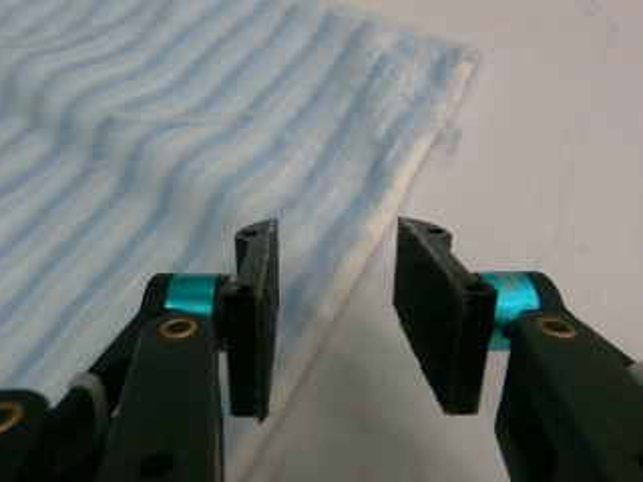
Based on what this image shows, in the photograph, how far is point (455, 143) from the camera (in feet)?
0.529

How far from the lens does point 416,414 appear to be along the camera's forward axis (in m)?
0.114

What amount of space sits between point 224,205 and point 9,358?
0.079 m

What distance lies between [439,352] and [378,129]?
0.346ft

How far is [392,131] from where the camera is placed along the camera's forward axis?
0.165 metres

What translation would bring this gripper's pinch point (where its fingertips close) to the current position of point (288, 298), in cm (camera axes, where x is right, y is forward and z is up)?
(-1.1, 1.8, -1.1)

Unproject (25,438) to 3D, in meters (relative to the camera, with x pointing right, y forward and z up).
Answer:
(-0.035, 0.049, -0.023)

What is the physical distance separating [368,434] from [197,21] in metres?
0.194

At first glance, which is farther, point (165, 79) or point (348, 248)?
point (165, 79)

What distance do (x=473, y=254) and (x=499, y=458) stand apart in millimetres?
57

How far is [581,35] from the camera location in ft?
0.629

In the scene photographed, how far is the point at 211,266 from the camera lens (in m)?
0.136

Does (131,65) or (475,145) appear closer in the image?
(475,145)

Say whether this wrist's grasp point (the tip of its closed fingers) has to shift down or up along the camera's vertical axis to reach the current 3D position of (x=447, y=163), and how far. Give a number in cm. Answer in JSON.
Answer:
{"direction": "up", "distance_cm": 3.4}

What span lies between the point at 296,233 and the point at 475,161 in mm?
69

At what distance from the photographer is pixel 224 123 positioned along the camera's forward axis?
16.9 cm

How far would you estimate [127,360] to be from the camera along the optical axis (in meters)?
0.066

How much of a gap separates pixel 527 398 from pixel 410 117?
124mm

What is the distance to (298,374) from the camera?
0.391 feet

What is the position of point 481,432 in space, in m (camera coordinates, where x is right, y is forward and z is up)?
(0.040, 0.112, -0.048)

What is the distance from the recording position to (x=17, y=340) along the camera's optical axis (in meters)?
0.123

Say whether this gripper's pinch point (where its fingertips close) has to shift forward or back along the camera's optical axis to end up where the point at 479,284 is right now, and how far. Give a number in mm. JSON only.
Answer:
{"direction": "back", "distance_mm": 38}

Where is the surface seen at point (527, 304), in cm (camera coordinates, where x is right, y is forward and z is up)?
(3.5, 7.6, -1.1)

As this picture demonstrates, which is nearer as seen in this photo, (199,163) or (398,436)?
(398,436)

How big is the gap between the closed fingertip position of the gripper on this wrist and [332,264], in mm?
24

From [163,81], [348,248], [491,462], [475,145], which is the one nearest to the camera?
[491,462]

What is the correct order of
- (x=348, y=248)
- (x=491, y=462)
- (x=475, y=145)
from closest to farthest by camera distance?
(x=491, y=462) < (x=348, y=248) < (x=475, y=145)
